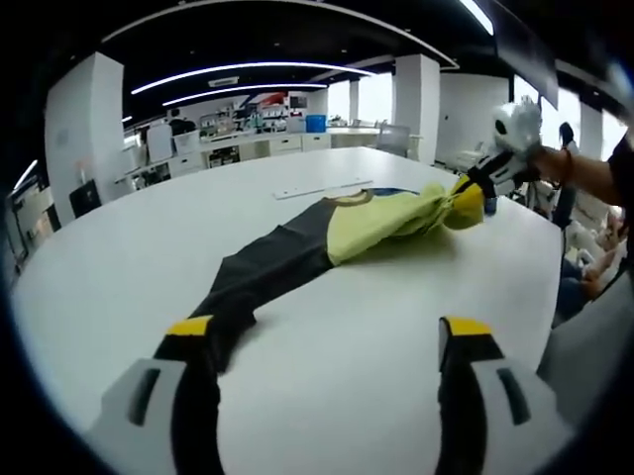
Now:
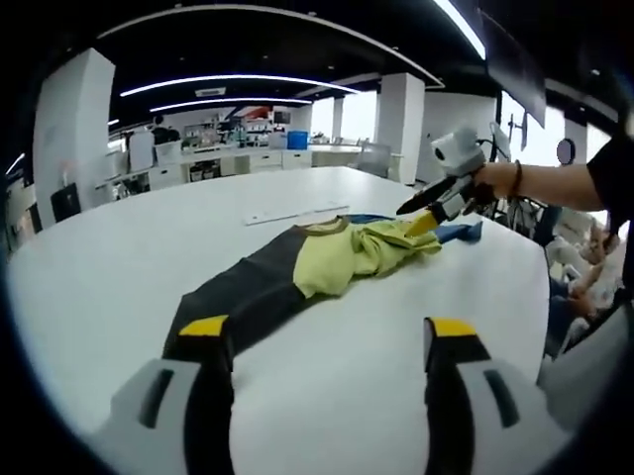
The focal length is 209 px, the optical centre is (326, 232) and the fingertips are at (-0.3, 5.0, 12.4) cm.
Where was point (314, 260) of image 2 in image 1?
[344, 227]
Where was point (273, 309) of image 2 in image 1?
[304, 272]
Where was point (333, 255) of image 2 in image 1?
[361, 223]
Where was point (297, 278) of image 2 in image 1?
[330, 242]
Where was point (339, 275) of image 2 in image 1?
[369, 237]
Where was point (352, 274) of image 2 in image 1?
[380, 238]
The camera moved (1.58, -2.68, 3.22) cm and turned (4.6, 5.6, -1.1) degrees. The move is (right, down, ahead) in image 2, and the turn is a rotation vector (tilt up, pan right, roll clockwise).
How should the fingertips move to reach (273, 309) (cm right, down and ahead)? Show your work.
In image 1: (304, 272)
Lens distortion: too large to triangulate
Depth: about 23.1 cm
Right of the camera: about -6.2 cm
Down from the camera: about 9.1 cm
From the fingertips = (right, down, depth) - fingertips = (-6.2, 9.1, 23.1) - (-0.3, 5.0, 12.4) = (-5.9, 4.1, 10.7) cm
Would the fingertips close on that exact spot? no
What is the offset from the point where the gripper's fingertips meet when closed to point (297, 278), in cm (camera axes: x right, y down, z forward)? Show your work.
In image 1: (330, 242)
Lens distortion: too large to triangulate
Depth: about 27.9 cm
Right of the camera: about -3.9 cm
Down from the camera: about 6.3 cm
From the fingertips = (right, down, depth) - fingertips = (-3.9, 6.3, 27.9) - (-0.3, 5.0, 12.4) = (-3.6, 1.3, 15.5) cm
Would the fingertips close on that exact spot? no
